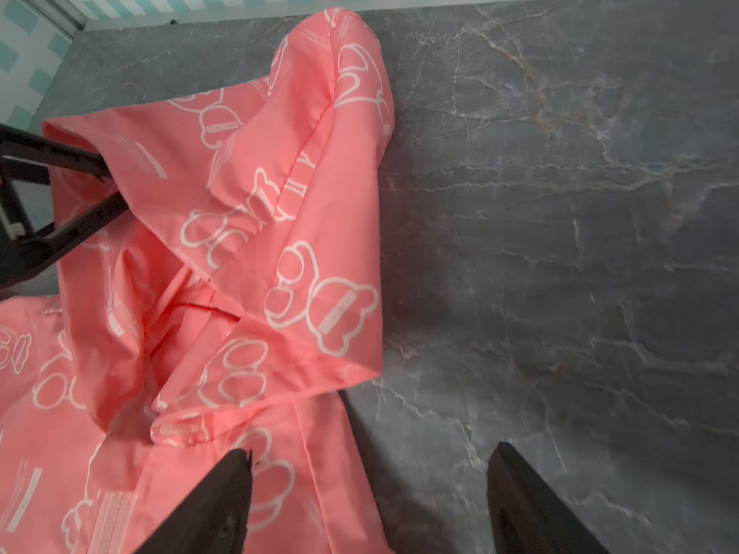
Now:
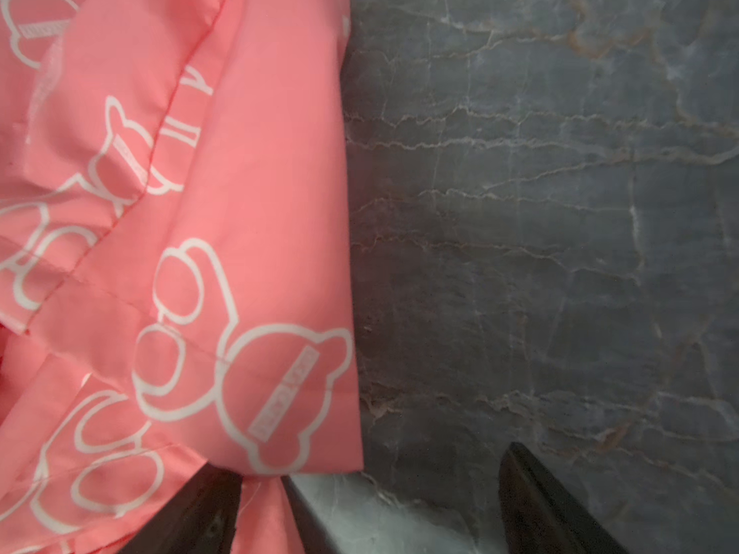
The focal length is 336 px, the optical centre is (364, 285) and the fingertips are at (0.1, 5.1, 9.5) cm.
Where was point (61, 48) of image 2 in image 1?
[234, 140]
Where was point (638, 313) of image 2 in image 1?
[578, 287]
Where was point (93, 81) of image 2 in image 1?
[250, 158]
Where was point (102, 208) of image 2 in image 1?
[252, 223]
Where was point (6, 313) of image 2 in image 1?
[200, 268]
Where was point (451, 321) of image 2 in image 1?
[455, 296]
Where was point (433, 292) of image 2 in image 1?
[444, 278]
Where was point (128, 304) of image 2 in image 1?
[262, 278]
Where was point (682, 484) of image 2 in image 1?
[610, 399]
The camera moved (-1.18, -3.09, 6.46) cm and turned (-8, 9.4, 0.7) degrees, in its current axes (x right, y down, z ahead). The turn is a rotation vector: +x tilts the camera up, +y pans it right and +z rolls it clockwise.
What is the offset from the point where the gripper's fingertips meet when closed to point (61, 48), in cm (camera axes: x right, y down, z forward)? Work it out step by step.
Same point in image 1: (234, 140)
Lens distortion: small
With the camera's turn undone = (234, 140) rotated by (8, -9.4, -0.7) degrees = (149, 66)
Shift in x = 149 - 61 = 88 px
Pixels from centre = 149 - 364 = -215 px
Depth = (focal length * move right - pixels from centre * move ahead) / shift = (336 * (-1.18) - (-215) * 6.46) / 88 = (-396.48 - (-1388.9)) / 88 = 992.42 / 88 = 11.3 cm
Right of the camera: about -10.3 cm
Down from the camera: about -7.5 cm
Offset = (right, down, depth) - fingertips = (-10.3, -7.5, 11.3) - (0.1, 5.1, 9.5) = (-10.4, -12.6, 1.8) cm
Between the fingers? no
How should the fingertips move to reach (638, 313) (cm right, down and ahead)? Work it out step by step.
Same point in image 1: (578, 287)
Lens distortion: small
With the camera's turn undone = (578, 287) rotated by (8, -9.4, -0.7) degrees = (508, 239)
Shift in x = 508 - 638 = -130 px
Pixels from centre = 508 - 364 = 144 px
Depth = (focal length * move right - pixels from centre * move ahead) / shift = (336 * (-1.18) - 144 * 6.46) / (-130) = (-396.48 - 930.24) / (-130) = -1326.72 / (-130) = 10.2 cm
Right of the camera = (x - centre x) * depth / focal length = (638 - 364) * 10.2 / 336 = 8.3 cm
Down from the camera = (y - centre y) * depth / focal length = (313 - 285) * 10.2 / 336 = 0.8 cm
Offset = (right, down, depth) - fingertips = (8.3, 0.8, 10.2) - (0.1, 5.1, 9.5) = (8.2, -4.3, 0.7) cm
Between the fingers? no
